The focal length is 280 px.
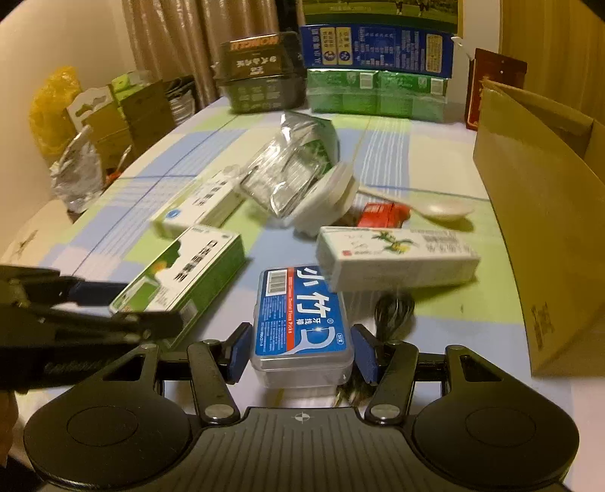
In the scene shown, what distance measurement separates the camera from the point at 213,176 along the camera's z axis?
318mm

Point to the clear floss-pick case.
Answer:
[302, 321]

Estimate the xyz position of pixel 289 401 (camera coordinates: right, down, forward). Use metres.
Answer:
(-0.007, 0.085, 0.159)

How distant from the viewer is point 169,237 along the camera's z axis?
10.76 inches

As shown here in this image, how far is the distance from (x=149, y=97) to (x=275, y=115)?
0.90 meters

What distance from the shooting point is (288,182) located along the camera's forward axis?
26.2 centimetres

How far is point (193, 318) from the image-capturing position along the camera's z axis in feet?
0.64

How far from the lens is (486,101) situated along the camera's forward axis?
25.8cm

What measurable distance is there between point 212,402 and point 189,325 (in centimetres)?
14.8

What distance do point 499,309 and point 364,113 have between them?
0.43m

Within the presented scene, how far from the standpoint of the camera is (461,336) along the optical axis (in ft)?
0.57

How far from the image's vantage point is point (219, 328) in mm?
200

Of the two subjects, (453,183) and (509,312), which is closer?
(509,312)

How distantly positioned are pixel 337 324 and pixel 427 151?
34.4 cm

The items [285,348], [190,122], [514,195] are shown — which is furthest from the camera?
[190,122]

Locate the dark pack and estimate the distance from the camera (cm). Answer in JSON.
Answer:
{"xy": [261, 72], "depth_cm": 45.3}

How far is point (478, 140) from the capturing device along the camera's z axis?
1.011 ft

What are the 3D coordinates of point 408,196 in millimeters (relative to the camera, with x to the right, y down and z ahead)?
(118, -72, 292)

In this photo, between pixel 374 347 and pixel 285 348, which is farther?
pixel 285 348
